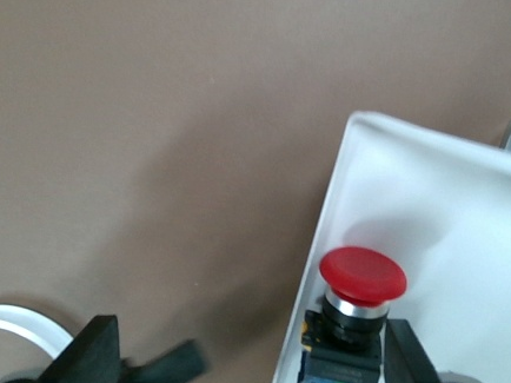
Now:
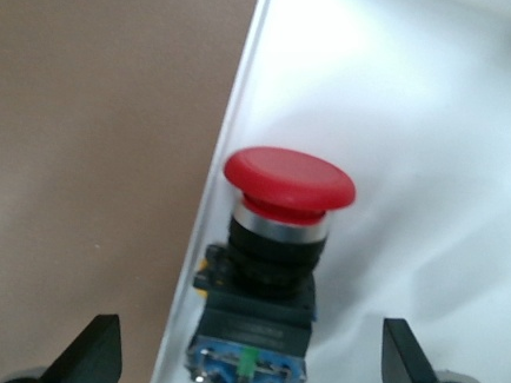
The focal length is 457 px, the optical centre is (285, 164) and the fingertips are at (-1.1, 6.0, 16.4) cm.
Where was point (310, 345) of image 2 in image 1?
[379, 382]
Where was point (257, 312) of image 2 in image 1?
[344, 361]
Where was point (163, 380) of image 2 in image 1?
out of view
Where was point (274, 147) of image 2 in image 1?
[350, 247]
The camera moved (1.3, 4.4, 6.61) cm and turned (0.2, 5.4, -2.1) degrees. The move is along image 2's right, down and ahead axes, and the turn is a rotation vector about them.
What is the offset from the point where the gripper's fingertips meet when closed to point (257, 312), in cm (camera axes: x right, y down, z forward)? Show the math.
Same point in image 1: (344, 361)
Lens distortion: small
With the camera's turn undone = (344, 361) rotated by (-0.2, -5.4, 2.1) degrees = (293, 363)
Parallax in y = 363 - 312 = 51 px
Pixels from centre = 363 - 164 = 199 px
Depth = (focal length * move down - pixels from centre * move ahead) / parallax = (457 * 4.4 - 199 * 6.61) / 51 = (2010.8 - 1315.39) / 51 = 695.41 / 51 = 13.6 cm
Right of the camera = (x - centre x) * depth / focal length = (257 - 285) * 13.6 / 457 = -0.8 cm
Down from the camera = (y - centre y) * depth / focal length = (312 - 164) * 13.6 / 457 = 4.4 cm
Offset = (right, down, depth) - fingertips = (-0.8, 4.4, 13.6) - (-1.1, 6.0, 16.4) = (0.3, -1.6, -2.8) cm
Would closing now pinch that exact spot? no
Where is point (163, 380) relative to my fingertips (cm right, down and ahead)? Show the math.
Same point in image 1: out of view, so can't triangulate
Depth by eye: about 18.3 cm
Right of the camera = (x - centre x) * depth / focal length = (163 - 285) * 18.3 / 457 = -4.9 cm
Down from the camera = (y - centre y) * depth / focal length = (380 - 164) * 18.3 / 457 = 8.6 cm
Offset = (right, down, depth) - fingertips = (-4.9, 8.6, 18.3) - (-1.1, 6.0, 16.4) = (-3.8, 2.6, 1.9) cm
Would closing now pinch that exact spot? no
